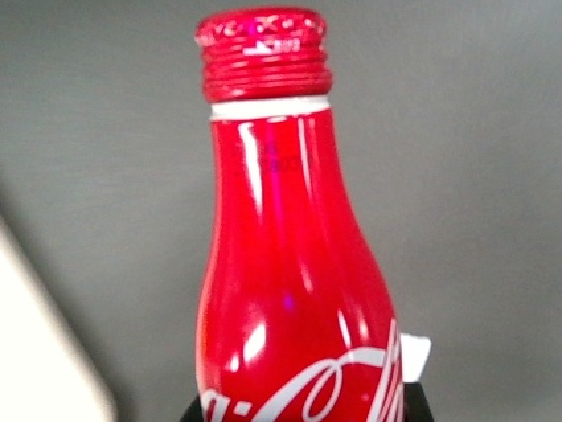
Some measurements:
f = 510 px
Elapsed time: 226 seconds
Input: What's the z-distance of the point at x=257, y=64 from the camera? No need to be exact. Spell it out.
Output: Eleven centimetres.
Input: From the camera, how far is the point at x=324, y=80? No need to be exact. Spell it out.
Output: Eleven centimetres.
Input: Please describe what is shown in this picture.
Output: The picture shows a close view of a glossy red bottle with a red cap and white script lettering against a plain grey surface.
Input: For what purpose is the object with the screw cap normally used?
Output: Holding a beverage.
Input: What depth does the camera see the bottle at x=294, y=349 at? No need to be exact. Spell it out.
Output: Eleven centimetres.
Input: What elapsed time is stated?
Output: 226 seconds.
